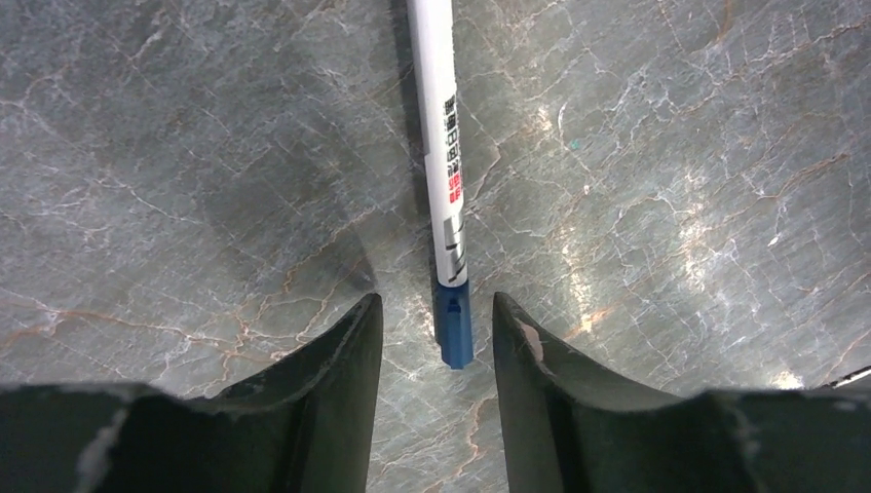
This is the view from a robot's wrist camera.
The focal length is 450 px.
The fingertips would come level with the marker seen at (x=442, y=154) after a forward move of 0.7 inches.
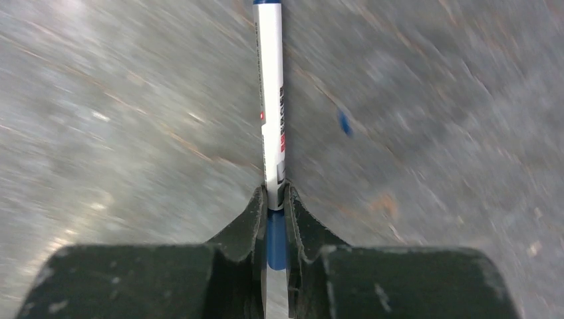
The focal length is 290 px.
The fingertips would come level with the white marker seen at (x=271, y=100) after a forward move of 0.7 inches.
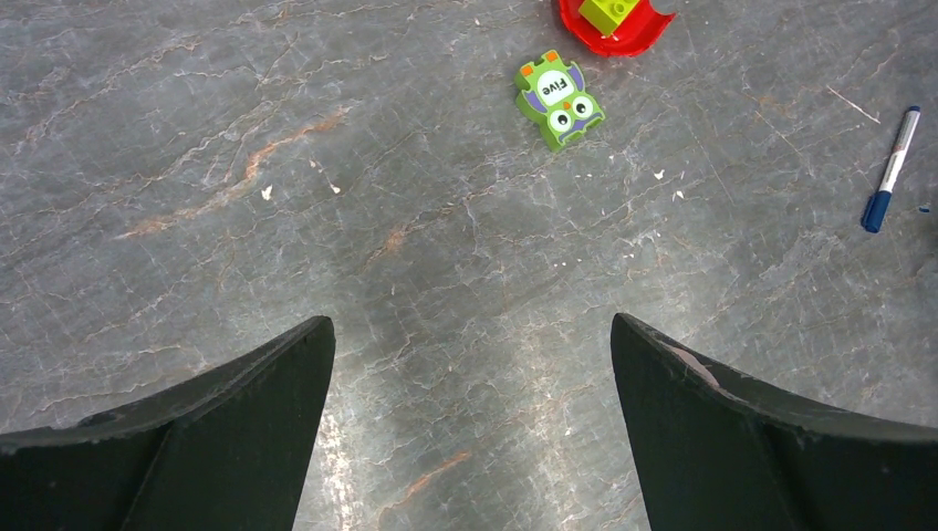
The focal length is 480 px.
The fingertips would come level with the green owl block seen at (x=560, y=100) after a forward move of 10.2 inches.
